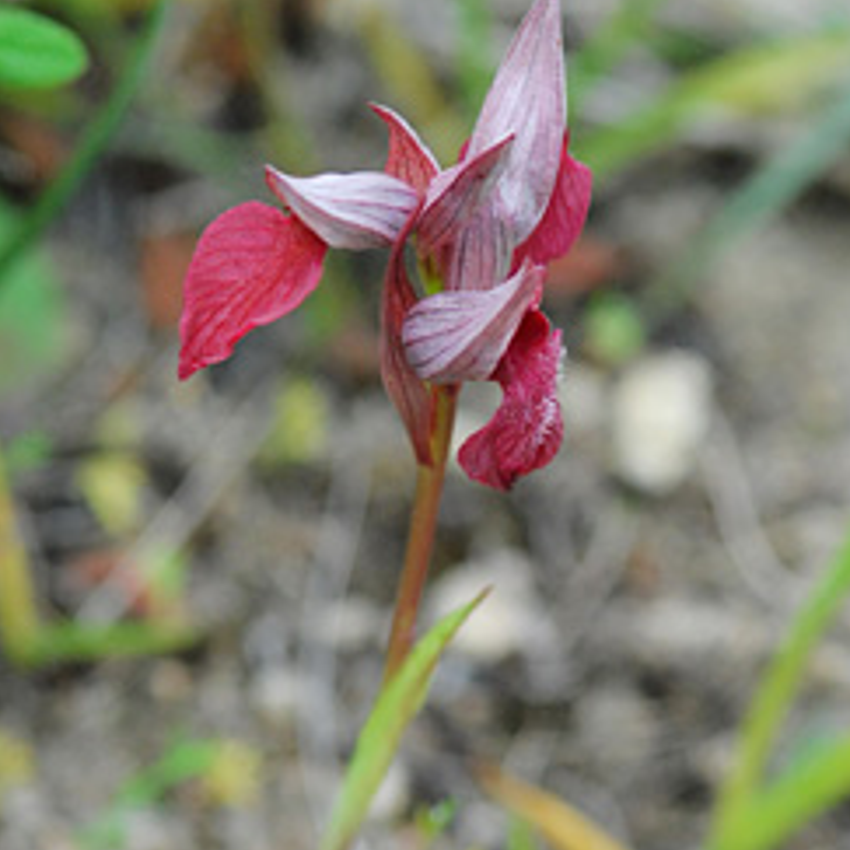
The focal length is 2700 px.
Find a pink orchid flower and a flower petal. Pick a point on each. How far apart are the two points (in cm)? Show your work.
Pink orchid flower: at (431, 257), depth ≈ 30.9 cm
Flower petal: at (526, 117), depth ≈ 30.1 cm
Offset across the image ≈ 1.8 cm
Depth offset = 30.9 - 30.1 = 0.8 cm
Distance = √(offset across the image² + depth offset²) = √(1.8² + 0.8²) = 2.0 cm
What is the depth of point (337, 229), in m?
0.304
